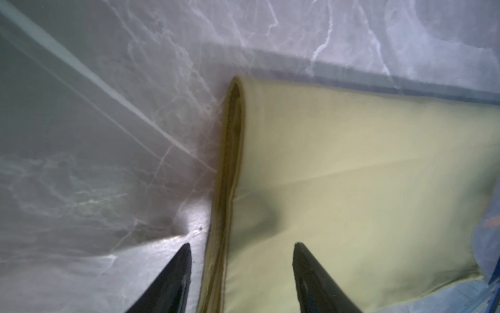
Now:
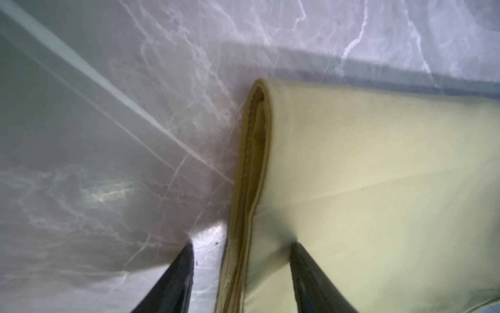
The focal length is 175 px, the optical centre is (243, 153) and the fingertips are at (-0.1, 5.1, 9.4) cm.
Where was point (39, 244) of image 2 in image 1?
[28, 228]
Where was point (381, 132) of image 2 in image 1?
[344, 123]
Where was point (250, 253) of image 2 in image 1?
[230, 233]
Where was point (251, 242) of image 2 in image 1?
[231, 223]
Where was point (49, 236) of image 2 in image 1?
[38, 222]
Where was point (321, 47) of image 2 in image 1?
[292, 50]
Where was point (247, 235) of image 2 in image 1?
[228, 218]
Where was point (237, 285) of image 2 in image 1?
[219, 266]
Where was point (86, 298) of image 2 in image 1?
[74, 282]
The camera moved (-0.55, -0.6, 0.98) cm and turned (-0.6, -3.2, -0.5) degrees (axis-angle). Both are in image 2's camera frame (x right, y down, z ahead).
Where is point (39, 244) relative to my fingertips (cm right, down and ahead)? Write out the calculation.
Same point in image 1: (28, 228)
Lens distortion: small
Without the rotation = (28, 228) rotated by (0.6, 3.2, 0.5) degrees = (51, 220)
Shift in y = 220 - 244 = -24 px
Pixels from centre = 220 - 153 = 67 px
Depth = (focal length * move down - pixels from centre * move ahead) / shift = (175 * (-0.6) - 67 * 0.98) / (-24) = (-105 - 65.66) / (-24) = -170.66 / (-24) = 7.1 cm
Right of the camera ~ -8.3 cm
Down from the camera ~ 3.5 cm
Offset = (right, down, depth) - fingertips = (-8.3, 3.5, 7.1) - (-0.1, 5.1, 9.4) = (-8.2, -1.6, -2.3) cm
Is that point where the fingertips would close? no
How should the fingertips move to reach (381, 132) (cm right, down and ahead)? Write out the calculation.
Same point in image 1: (344, 123)
Lens distortion: small
Without the rotation = (344, 123) rotated by (0.6, 3.2, 0.5) degrees = (358, 121)
Shift in x = 358 - 381 = -23 px
Pixels from centre = 358 - 243 = 115 px
Depth = (focal length * move right - pixels from centre * move ahead) / shift = (175 * (-0.55) - 115 * 0.98) / (-23) = (-96.25 - 112.7) / (-23) = -208.95 / (-23) = 9.1 cm
Right of the camera = (x - centre x) * depth / focal length = (381 - 243) * 9.1 / 175 = 7.2 cm
Down from the camera = (y - centre y) * depth / focal length = (132 - 153) * 9.1 / 175 = -1.1 cm
Offset = (right, down, depth) - fingertips = (7.2, -1.1, 9.1) - (-0.1, 5.1, 9.4) = (7.3, -6.2, -0.3) cm
Is that point where the fingertips would close? no
